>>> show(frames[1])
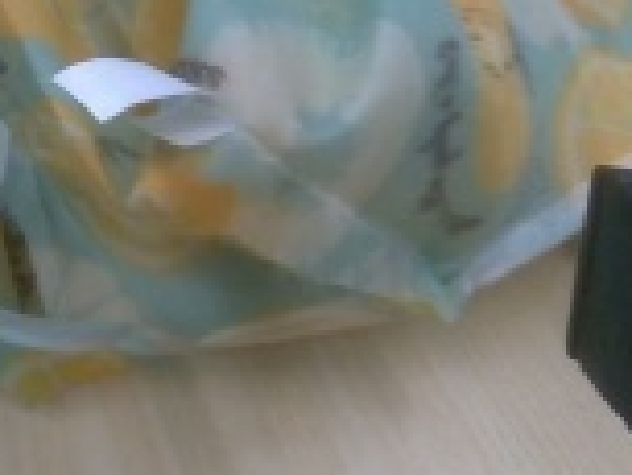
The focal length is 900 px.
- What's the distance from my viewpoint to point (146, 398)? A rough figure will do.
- 19 centimeters.
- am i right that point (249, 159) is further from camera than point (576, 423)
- No.
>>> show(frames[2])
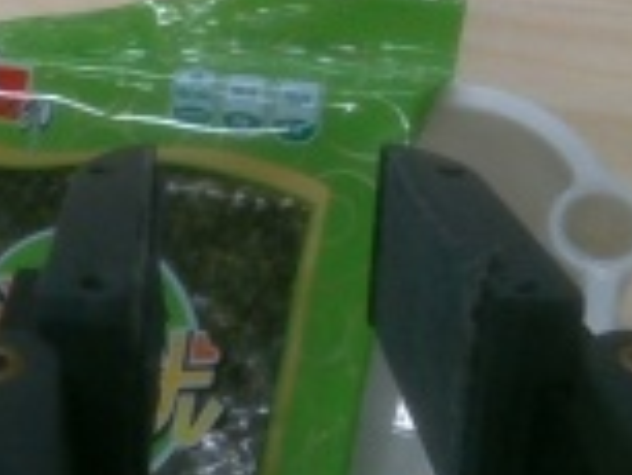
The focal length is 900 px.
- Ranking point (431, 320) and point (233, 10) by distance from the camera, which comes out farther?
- Point (233, 10).
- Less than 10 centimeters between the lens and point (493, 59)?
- No.
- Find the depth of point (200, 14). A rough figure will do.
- 17 centimeters.
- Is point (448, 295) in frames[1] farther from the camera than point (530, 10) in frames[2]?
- No.
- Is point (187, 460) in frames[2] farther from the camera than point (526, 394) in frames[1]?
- No.
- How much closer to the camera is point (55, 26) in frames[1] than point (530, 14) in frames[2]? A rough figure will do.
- 5 centimeters.
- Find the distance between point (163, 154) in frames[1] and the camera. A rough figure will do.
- 16 centimeters.
